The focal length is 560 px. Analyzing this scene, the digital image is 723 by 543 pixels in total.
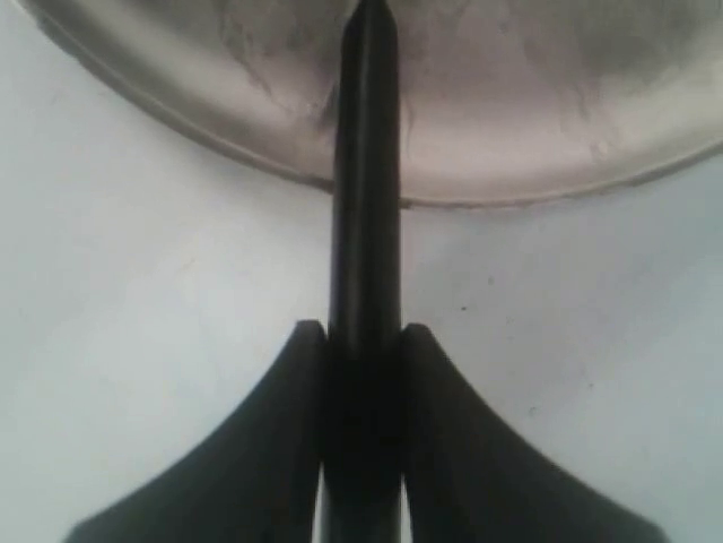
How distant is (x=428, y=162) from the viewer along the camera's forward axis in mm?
155

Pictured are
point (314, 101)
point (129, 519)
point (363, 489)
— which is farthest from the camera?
point (314, 101)

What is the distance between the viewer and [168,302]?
168mm

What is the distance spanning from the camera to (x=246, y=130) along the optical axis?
15.0 centimetres

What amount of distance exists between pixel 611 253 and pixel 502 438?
0.112m

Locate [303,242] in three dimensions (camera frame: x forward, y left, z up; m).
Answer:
(0.166, 0.017, 0.001)

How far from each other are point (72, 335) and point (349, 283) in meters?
0.103

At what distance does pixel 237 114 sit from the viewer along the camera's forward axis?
148 millimetres

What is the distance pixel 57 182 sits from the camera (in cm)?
15.9

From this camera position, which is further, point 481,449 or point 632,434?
point 632,434

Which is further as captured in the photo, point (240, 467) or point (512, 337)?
point (512, 337)

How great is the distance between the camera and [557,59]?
15.1 centimetres

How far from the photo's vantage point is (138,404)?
0.175 meters

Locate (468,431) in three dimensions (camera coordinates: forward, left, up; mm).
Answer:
(79, -15, -26)

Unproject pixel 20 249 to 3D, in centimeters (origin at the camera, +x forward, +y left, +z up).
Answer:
(16.3, 9.8, -0.1)

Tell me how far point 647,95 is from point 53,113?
16.4cm

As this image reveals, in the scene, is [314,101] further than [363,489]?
Yes

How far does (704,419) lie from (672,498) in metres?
0.031

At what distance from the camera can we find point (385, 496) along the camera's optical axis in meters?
0.107

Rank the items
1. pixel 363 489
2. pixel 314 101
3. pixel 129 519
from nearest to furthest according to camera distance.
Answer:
pixel 129 519, pixel 363 489, pixel 314 101

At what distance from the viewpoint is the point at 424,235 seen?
167mm

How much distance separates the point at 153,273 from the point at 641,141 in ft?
0.479

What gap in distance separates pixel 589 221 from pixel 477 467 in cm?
11.7
